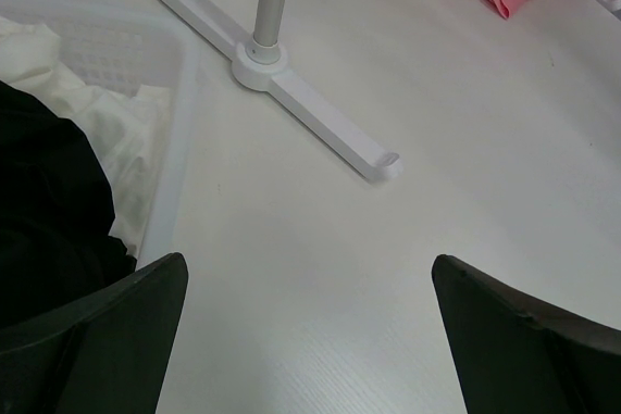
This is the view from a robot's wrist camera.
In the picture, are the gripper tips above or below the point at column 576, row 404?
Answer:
Above
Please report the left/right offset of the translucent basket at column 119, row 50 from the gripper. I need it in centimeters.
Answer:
left by 16.3
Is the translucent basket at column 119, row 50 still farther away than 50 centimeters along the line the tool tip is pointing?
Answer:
No
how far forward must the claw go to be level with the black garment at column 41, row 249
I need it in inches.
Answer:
1.6
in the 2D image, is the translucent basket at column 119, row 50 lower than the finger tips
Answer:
No
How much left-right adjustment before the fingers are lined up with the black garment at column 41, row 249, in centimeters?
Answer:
left by 13.7
